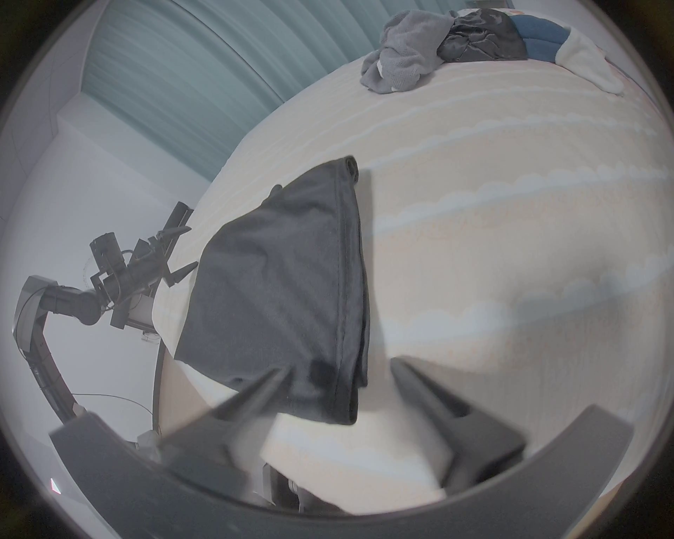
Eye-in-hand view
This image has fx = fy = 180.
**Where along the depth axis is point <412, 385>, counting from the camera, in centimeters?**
It's about 8.3cm away.

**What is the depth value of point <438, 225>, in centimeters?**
It's 10.6cm away.

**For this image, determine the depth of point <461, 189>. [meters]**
Its depth is about 0.105m.

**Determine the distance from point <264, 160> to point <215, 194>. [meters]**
Around 0.374m, point to point.

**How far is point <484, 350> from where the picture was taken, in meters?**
Estimated at 0.069m.

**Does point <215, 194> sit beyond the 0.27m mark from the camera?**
Yes

